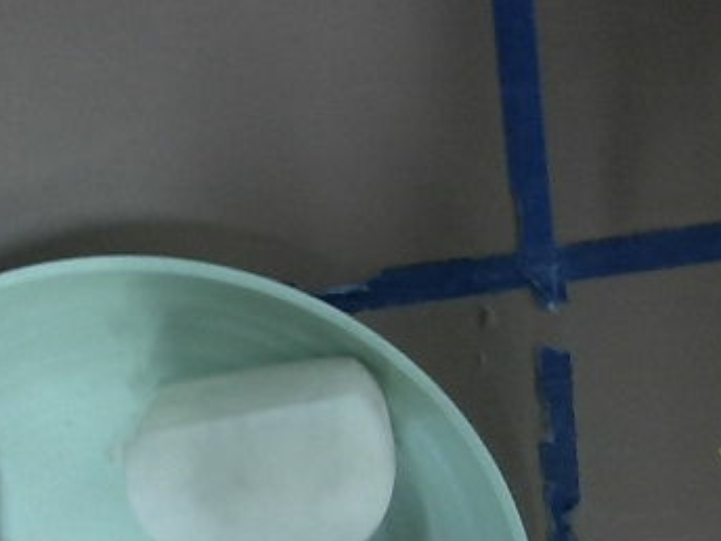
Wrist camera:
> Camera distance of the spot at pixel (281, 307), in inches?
The spot at pixel (281, 307) sits about 9.5 in away.
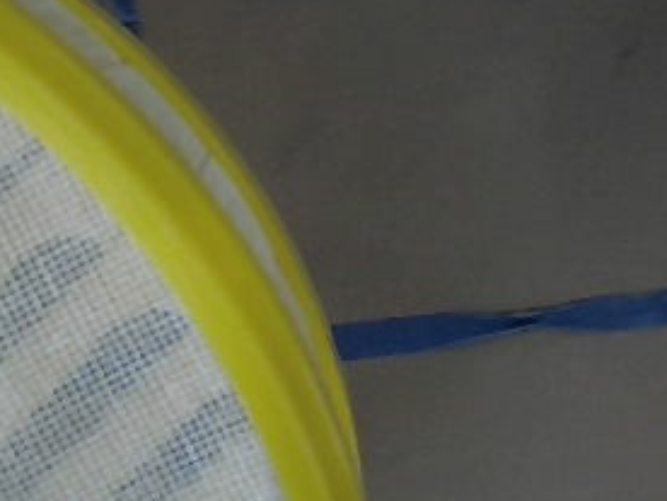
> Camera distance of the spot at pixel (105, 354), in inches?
The spot at pixel (105, 354) sits about 6.1 in away.
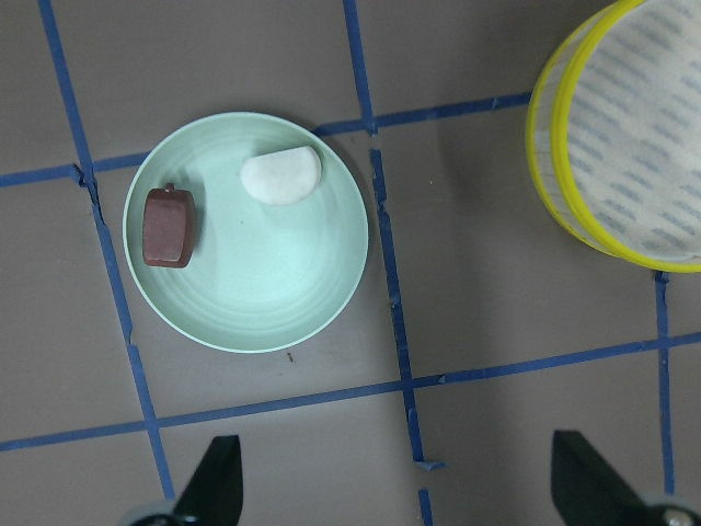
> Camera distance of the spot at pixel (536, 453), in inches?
The spot at pixel (536, 453) sits about 20.1 in away.
